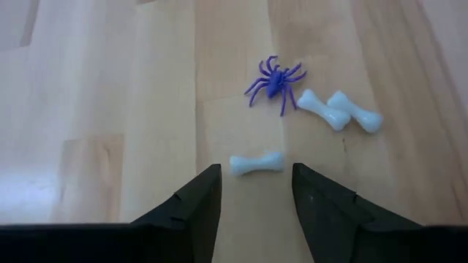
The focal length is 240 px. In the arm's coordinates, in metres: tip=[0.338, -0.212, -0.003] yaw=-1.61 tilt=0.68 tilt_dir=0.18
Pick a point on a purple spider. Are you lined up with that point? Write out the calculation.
Purple spider: pixel (275, 81)
Where the gripper would land if it went straight down: (258, 175)
Offset right in the picture ~ 0.010 m
Offset up in the picture ~ 0.046 m
Picture right, in the arm's axes = (cos(yaw), sin(yaw)) = (cos(-1.61), sin(-1.61)) = (-0.039, -0.999)
Picture up, in the arm's axes = (-sin(yaw), cos(yaw)) = (0.999, -0.039)
Move = offset right * picture right + offset up * picture up = 0.010 * (-0.039, -0.999) + 0.046 * (0.999, -0.039) = (0.046, -0.012) m
Target = tip + move = (0.338, -0.212) + (0.046, -0.012) = (0.384, -0.224) m
Distance to move = sqrt(0.046**2 + (-0.012)**2) = 0.048 m
Lined up (within 0.02 m)? 0.048 >= 0.02, so no
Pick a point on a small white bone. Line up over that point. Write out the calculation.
Small white bone: pixel (256, 162)
Where the gripper would land if it went straight down: (258, 175)
Offset right in the picture ~ -0.001 m
Offset up in the picture ~ 0.006 m
Picture right, in the arm's axes = (cos(yaw), sin(yaw)) = (cos(-1.61), sin(-1.61)) = (-0.039, -0.999)
Picture up, in the arm's axes = (-sin(yaw), cos(yaw)) = (0.999, -0.039)
Move = offset right * picture right + offset up * picture up = -0.001 * (-0.039, -0.999) + 0.006 * (0.999, -0.039) = (0.006, 0.001) m
Target = tip + move = (0.338, -0.212) + (0.006, 0.001) = (0.344, -0.211) m
Distance to move = sqrt(0.006**2 + 0.001**2) = 0.006 m
Lined up before moving (within 0.02 m)? 0.006 < 0.02, so yes
